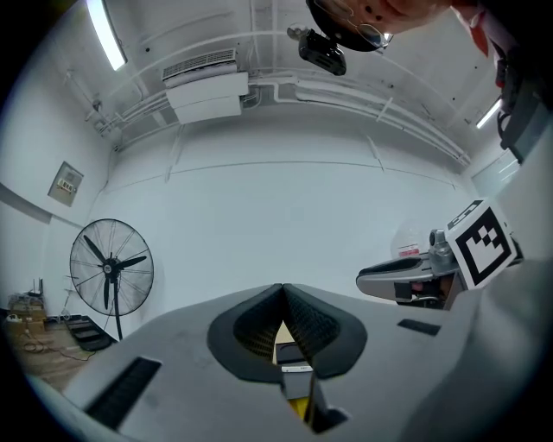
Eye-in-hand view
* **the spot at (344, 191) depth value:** 118 centimetres
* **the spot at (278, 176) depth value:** 121 centimetres
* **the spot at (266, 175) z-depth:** 120 centimetres
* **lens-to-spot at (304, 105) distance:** 162 centimetres
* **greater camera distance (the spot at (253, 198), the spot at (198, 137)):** the spot at (198, 137)
